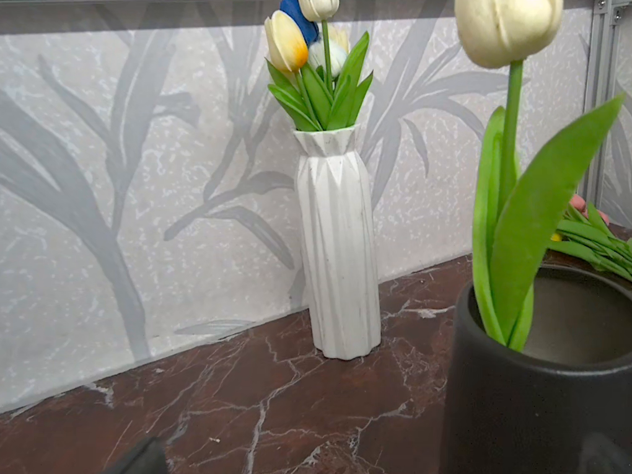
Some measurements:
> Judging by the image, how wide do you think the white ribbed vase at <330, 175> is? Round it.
7 centimetres
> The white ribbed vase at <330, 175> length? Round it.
24 centimetres
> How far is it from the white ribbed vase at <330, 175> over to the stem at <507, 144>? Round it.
26 centimetres
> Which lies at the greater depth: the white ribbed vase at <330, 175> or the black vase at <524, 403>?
the white ribbed vase
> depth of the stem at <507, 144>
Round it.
17 centimetres
